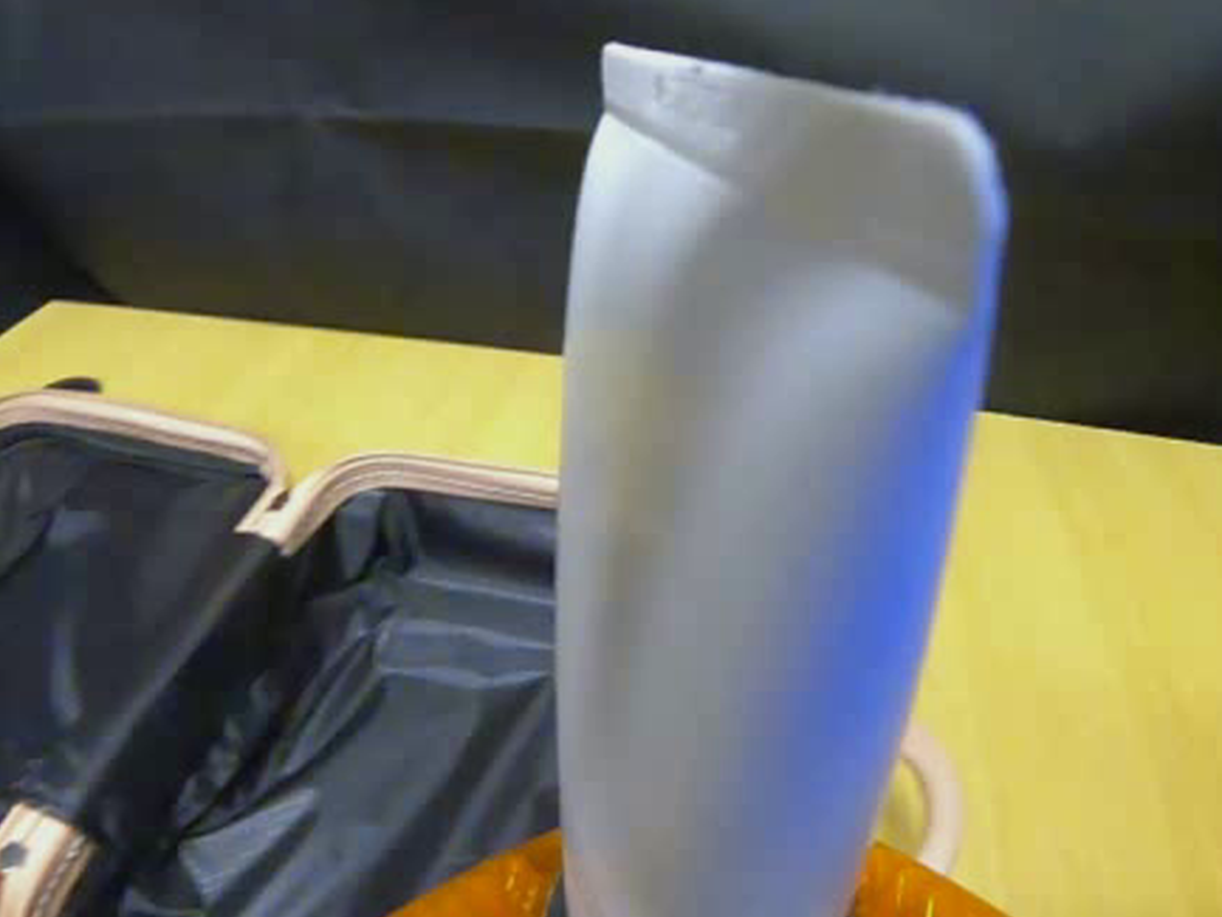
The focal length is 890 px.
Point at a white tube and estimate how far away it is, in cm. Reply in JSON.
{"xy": [788, 241], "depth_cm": 5.7}
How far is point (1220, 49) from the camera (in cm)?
43.0
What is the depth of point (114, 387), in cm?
51.4
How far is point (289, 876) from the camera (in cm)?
25.5
